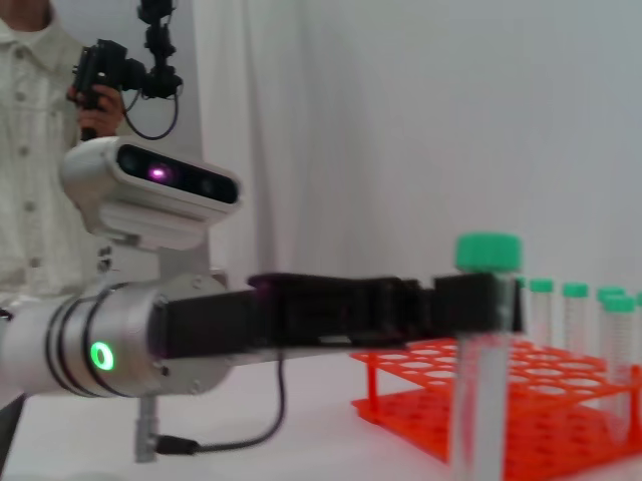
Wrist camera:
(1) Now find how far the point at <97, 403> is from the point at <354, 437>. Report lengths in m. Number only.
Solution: 0.315
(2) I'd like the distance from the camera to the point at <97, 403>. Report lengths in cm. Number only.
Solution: 67.2
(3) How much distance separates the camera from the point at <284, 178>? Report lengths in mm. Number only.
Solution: 1434
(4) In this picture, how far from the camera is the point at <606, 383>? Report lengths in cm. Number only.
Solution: 43.7
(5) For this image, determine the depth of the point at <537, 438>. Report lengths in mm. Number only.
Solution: 466
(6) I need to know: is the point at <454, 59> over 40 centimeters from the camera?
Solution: yes
